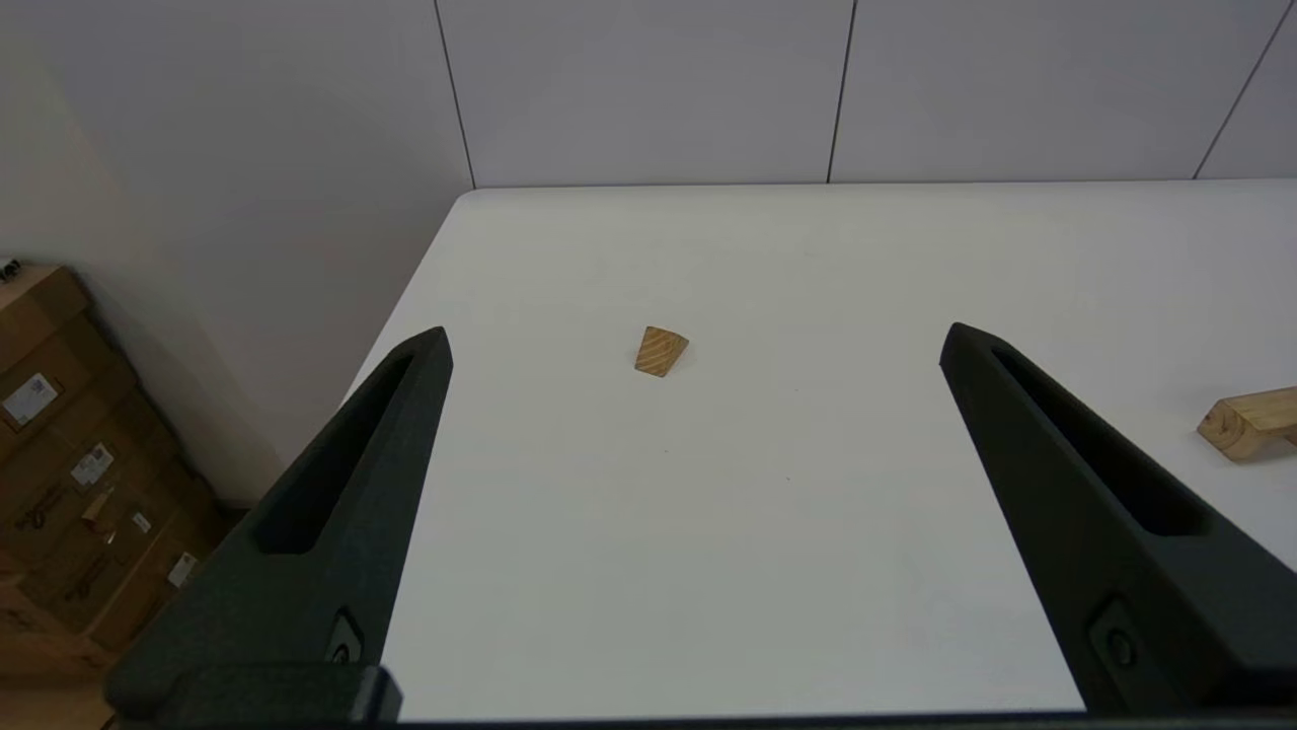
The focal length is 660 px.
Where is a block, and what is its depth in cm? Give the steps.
Position in the image: (1249, 419)
Edges: (1245, 396), (1254, 454)
Apparent size = √((1254 − 1245)² + (454 − 396)²) = 59 px
True size ≈ 3.6 cm
Depth = focal length × true size / apparent size = 660 × 3.6 / 59 = 40.3 cm
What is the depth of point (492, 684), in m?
0.32
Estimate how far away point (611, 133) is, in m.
0.70
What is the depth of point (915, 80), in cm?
65.8
